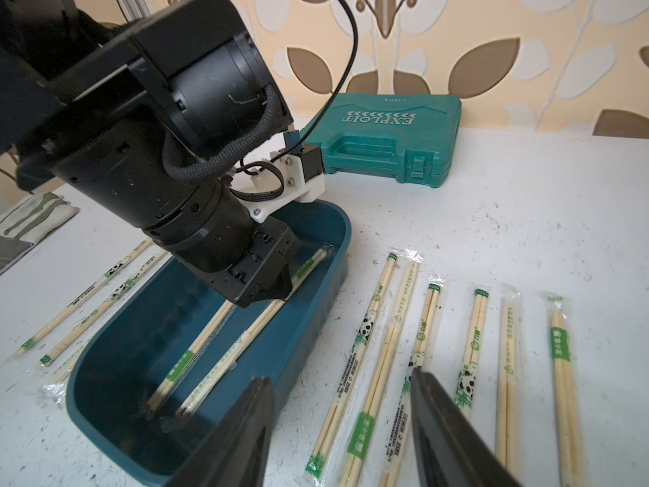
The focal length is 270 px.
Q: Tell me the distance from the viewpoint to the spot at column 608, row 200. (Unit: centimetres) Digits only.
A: 32.0
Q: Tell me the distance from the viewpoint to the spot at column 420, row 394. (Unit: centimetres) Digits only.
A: 8.7
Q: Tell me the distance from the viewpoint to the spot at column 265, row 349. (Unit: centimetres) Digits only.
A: 27.3
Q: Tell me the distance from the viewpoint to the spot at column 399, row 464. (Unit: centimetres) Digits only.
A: 19.8
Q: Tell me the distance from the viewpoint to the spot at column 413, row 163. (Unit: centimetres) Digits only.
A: 37.5
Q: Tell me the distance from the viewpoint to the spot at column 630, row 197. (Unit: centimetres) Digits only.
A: 31.7
